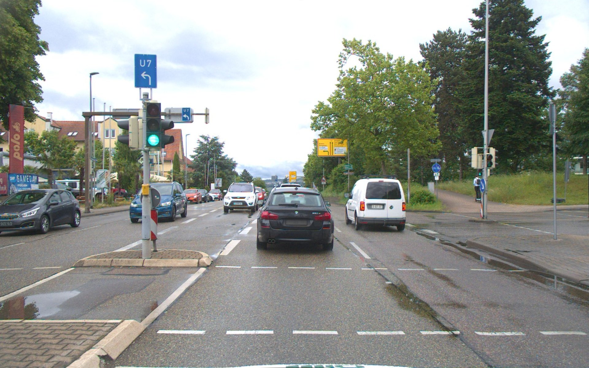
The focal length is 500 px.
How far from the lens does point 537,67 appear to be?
152 ft

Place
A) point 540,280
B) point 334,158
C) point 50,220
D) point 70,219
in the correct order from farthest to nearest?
point 334,158 > point 70,219 > point 50,220 > point 540,280

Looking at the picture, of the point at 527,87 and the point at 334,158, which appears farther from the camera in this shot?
the point at 334,158

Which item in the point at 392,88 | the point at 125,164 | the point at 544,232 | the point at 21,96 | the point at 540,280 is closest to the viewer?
the point at 540,280

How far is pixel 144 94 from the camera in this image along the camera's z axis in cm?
940

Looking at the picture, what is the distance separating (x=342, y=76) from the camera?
4445 cm

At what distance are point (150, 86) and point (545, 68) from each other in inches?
1786

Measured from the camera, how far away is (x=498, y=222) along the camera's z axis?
2065 cm

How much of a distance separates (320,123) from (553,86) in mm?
22372

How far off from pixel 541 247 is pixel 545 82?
41.6 metres

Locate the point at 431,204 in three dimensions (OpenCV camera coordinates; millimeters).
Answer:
(9051, 1526, 34032)

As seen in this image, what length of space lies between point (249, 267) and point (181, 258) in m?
1.33

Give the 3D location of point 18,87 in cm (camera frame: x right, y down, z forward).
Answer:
(-1585, -503, 2793)

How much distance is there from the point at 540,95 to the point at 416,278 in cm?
4605

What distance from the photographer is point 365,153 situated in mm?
53524

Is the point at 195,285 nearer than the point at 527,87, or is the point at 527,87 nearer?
the point at 195,285

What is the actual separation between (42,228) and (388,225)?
11.7 meters

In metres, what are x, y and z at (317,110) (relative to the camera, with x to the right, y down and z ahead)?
(1.68, -6.30, 46.62)

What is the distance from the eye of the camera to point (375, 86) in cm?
4040

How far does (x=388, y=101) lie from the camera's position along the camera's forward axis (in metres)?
44.9

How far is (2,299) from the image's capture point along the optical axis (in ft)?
21.3

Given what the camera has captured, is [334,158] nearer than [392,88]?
No

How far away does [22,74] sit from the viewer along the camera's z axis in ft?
89.6
